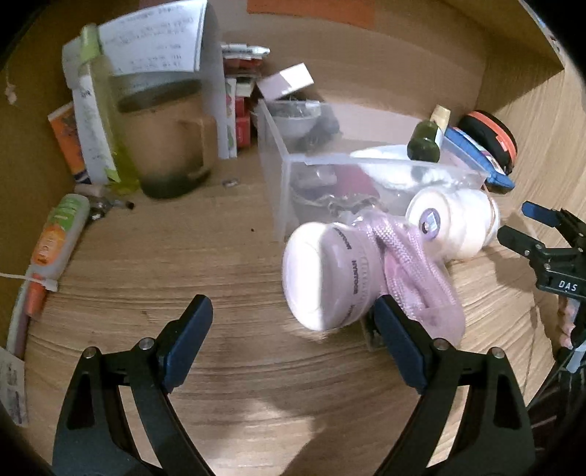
**Who's farther from the camera here, point [437, 331] or point [245, 284]?
A) point [437, 331]
B) point [245, 284]**
B) point [245, 284]

**Is point [418, 268] more remote from the camera than the pink jar near [325, 275]?
A) No
B) Yes**
B) Yes

**the depth at point [377, 334]?
A) 557 millimeters
B) 134 millimeters
C) 274 millimeters**
B) 134 millimeters

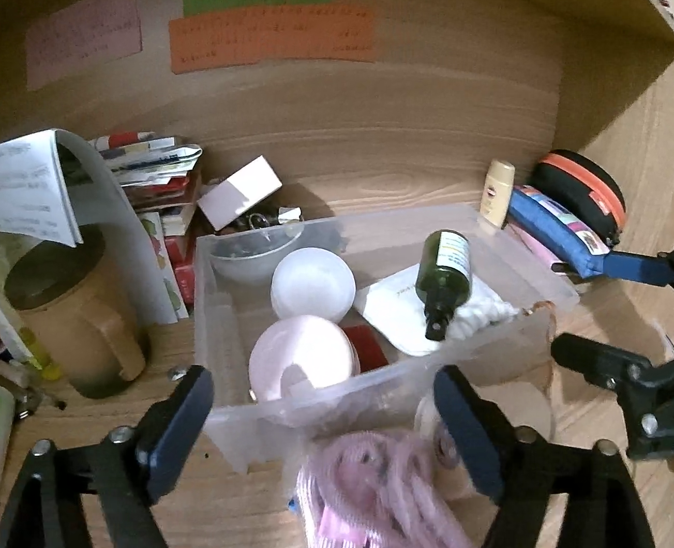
**Who's farther from the camera here, point [113, 356] or the pink bag near [376, 519]?
A) the pink bag near [376, 519]
B) point [113, 356]**
B) point [113, 356]

**Is point [497, 440] more remote from the camera than point [213, 25]?
A) Yes
B) No**
B) No

**the depth at point [435, 492]?
A) 205 millimeters
B) 45 millimeters
C) 124 millimeters
D) 75 millimeters**
C) 124 millimeters

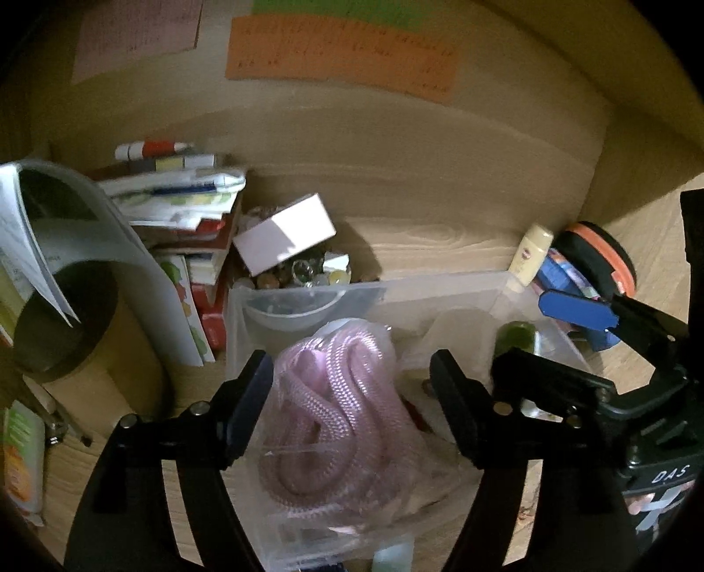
**Who's farther from the camera here, point [460, 209] or the white box near [286, 233]?
A) the white box near [286, 233]
B) point [460, 209]**
B) point [460, 209]

**Is point [183, 200] more remote from the camera than point [196, 158]?
A) No
B) Yes**
A) No

**the depth at point [449, 299]?
A) 107 millimeters
B) 231 millimeters
C) 500 millimeters**
B) 231 millimeters

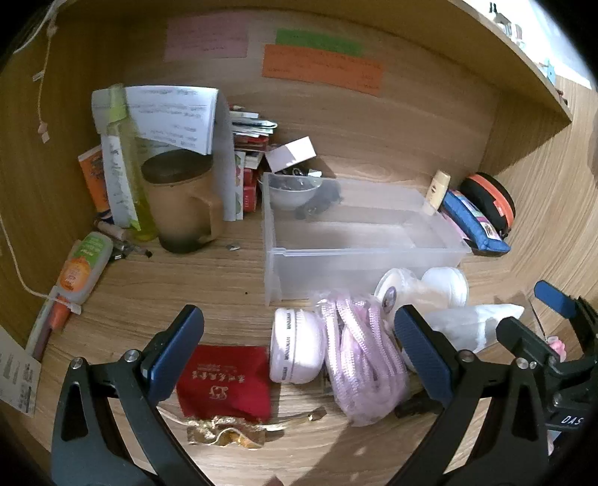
**Who's farther from the camera here, the red pouch near [226, 381] or the brown mug near [179, 198]?
A) the red pouch
B) the brown mug**
B) the brown mug

**Is the round white case near [295, 346] more remote from the camera than the small bowl near [293, 189]?
A) Yes
B) No**
B) No

**the depth at point [294, 288]?
A) 227 millimeters
B) 493 millimeters**
A) 227 millimeters

